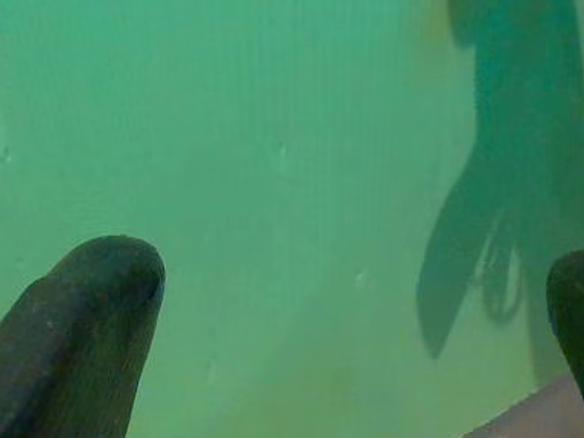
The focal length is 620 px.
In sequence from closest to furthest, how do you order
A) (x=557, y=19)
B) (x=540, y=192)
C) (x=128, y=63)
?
(x=128, y=63), (x=557, y=19), (x=540, y=192)

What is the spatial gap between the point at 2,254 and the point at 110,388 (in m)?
0.07

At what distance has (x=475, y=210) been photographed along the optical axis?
232 millimetres

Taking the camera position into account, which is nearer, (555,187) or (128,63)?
(128,63)

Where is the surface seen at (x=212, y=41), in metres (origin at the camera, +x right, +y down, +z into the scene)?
(-0.019, -0.042, 0.145)

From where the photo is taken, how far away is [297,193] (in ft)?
0.59

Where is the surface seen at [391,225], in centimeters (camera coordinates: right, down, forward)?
(3.4, 0.2, 20.9)

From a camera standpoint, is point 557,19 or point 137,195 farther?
point 557,19

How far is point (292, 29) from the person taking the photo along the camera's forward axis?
15.6cm

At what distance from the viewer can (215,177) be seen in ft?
0.53

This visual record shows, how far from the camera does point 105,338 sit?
2.93 inches

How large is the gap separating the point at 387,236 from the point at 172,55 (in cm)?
10.1

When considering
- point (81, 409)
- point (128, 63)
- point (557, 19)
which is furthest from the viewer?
point (557, 19)

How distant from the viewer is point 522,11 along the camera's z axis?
19.6 cm

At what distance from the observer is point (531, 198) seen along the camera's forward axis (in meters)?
0.25

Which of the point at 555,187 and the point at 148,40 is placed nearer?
the point at 148,40

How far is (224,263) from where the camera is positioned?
175 millimetres

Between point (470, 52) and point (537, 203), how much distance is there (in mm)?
89

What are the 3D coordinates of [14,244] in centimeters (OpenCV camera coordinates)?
(-6.1, 0.6, 13.9)

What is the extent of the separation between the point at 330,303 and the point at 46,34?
12.3 centimetres

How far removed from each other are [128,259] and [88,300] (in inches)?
0.50

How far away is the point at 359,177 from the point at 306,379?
0.251ft

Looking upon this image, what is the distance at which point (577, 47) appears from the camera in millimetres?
219
